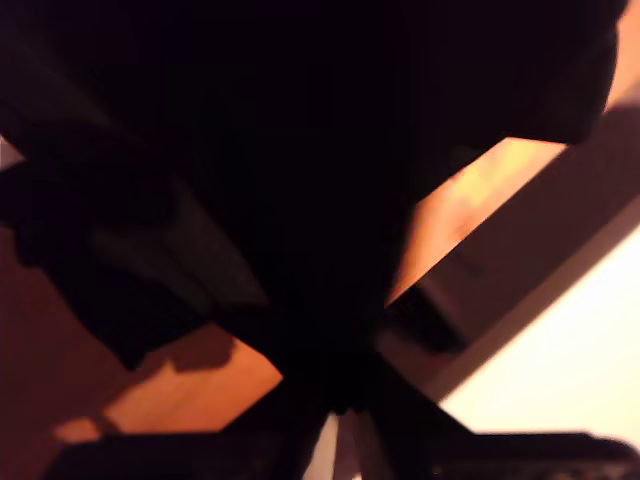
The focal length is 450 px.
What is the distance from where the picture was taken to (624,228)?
0.909ft

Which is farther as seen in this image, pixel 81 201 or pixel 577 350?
pixel 577 350

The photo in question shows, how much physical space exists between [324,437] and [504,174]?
0.192 m

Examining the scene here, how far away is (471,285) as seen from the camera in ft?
0.887

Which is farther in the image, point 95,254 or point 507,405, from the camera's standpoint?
point 507,405

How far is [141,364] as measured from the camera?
23.8cm

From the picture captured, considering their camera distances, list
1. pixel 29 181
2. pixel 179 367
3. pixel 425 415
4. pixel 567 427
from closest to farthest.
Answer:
pixel 425 415 < pixel 29 181 < pixel 179 367 < pixel 567 427

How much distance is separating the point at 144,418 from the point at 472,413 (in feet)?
0.660

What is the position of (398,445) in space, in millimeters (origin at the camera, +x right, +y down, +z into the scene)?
(10, 30, 70)

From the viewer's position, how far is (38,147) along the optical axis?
17.1cm

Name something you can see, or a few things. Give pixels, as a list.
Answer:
- shorts (279, 170)

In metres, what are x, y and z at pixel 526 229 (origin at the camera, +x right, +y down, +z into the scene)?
(0.113, -0.011, 0.264)

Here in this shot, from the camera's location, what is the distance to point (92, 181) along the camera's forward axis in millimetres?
175

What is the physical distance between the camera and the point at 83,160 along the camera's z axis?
17.3cm

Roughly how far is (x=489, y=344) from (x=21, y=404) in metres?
0.266

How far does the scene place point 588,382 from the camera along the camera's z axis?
315 millimetres

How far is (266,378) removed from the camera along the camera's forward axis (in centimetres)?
25.9

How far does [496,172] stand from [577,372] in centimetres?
16.1
